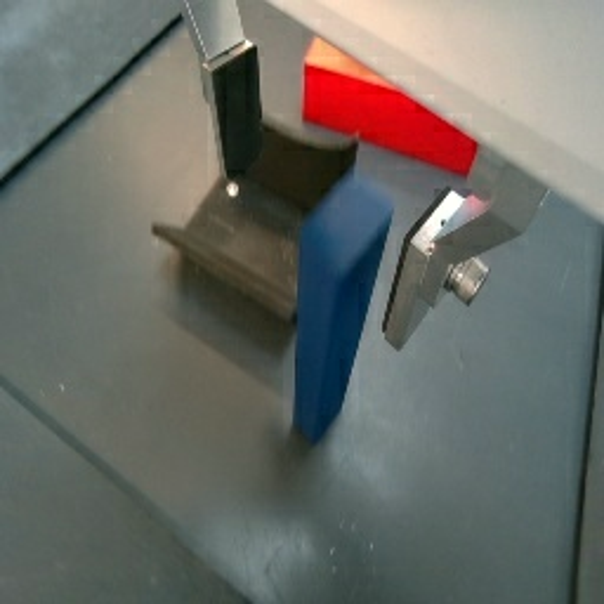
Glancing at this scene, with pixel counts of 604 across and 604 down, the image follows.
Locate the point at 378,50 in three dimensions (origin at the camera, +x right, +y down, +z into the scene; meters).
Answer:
(0.018, -0.040, 0.078)

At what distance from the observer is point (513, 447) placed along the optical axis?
0.829 ft

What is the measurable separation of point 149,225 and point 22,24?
0.666ft

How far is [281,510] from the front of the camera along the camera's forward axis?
0.23m

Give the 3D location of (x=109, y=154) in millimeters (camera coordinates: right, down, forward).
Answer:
(-183, -109, 360)

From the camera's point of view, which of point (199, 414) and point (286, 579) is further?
point (199, 414)

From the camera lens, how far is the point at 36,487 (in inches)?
8.22

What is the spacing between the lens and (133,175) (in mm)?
349

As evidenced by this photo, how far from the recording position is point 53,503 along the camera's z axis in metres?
0.20

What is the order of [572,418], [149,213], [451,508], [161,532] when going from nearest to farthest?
[161,532] → [451,508] → [572,418] → [149,213]

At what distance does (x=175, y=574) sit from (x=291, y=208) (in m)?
0.22

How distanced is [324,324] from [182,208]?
22.8cm

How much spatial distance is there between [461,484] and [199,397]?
18.4cm

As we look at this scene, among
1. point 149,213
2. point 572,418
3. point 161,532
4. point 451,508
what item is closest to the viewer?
point 161,532

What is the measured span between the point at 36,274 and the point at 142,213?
92 mm

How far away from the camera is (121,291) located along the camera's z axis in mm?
297

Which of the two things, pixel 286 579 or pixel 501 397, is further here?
pixel 501 397

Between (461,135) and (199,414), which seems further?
(461,135)

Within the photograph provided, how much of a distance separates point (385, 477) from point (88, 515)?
181 mm

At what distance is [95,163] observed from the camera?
1.165 ft

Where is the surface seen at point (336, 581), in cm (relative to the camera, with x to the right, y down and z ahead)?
(2.5, 12.6, 21.9)

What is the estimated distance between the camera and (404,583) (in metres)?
0.22

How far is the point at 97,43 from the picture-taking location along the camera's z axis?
15.45 inches
